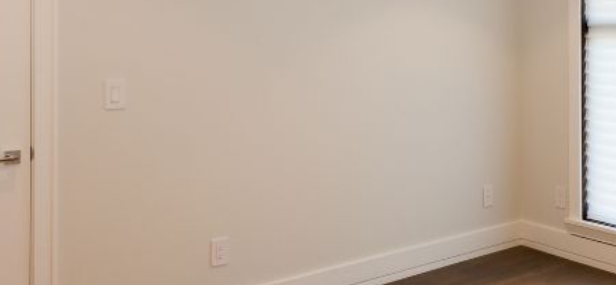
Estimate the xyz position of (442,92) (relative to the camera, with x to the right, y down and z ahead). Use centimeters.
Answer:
(81, -30, 431)

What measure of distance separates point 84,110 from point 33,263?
63 centimetres

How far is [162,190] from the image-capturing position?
11.4 feet

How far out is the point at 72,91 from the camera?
3.25 meters

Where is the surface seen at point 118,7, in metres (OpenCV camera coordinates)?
(-0.78, -0.59, 3.31)

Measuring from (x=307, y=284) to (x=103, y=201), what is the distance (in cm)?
112

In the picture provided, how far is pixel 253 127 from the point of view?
3.69 metres

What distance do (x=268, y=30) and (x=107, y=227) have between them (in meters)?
1.15

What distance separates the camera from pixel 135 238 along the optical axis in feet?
11.3

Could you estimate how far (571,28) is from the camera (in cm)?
416

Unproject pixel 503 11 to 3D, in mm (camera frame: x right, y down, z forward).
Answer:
(1263, -844, 4504)

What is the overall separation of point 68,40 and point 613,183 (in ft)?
9.73

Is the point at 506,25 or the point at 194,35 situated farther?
the point at 506,25

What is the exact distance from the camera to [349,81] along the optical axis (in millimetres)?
3965

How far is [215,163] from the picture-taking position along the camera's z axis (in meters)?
3.60

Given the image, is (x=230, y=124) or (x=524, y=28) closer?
(x=230, y=124)

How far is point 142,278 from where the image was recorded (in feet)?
11.4

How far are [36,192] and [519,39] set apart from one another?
292 cm

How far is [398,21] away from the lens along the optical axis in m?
4.09

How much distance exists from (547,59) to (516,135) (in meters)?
0.57

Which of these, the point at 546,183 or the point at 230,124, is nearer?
the point at 230,124
